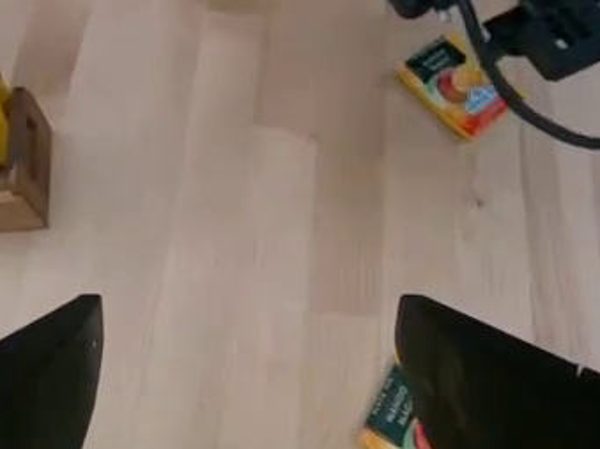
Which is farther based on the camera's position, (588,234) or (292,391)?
(588,234)

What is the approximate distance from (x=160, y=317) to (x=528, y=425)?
0.993ft

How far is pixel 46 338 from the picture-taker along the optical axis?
7.9 cm

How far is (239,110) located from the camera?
0.418 metres

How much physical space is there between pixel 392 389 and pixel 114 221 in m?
0.207

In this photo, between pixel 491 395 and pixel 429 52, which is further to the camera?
pixel 429 52

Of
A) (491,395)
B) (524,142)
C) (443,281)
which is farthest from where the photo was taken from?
(524,142)

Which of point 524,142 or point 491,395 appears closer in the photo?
point 491,395

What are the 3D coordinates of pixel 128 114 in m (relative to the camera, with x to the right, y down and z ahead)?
(-0.126, -0.081, 0.407)

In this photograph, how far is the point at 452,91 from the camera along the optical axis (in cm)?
43.5

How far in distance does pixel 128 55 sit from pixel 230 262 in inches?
7.26

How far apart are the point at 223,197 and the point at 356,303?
0.368 ft

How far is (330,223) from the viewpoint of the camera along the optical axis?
0.393 metres

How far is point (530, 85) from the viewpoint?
449 mm

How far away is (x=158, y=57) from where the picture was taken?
0.428m

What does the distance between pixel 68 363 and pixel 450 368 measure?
0.059 metres

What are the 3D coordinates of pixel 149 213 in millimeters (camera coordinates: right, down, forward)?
(-103, -8, 381)

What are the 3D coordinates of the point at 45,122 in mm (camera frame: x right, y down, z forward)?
(-178, -71, 378)

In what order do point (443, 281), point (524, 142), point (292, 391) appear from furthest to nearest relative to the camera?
1. point (524, 142)
2. point (443, 281)
3. point (292, 391)

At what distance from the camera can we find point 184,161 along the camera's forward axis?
398 millimetres

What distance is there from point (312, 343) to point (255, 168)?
126 mm

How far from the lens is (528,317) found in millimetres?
386

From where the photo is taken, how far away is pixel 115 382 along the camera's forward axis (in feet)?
1.110
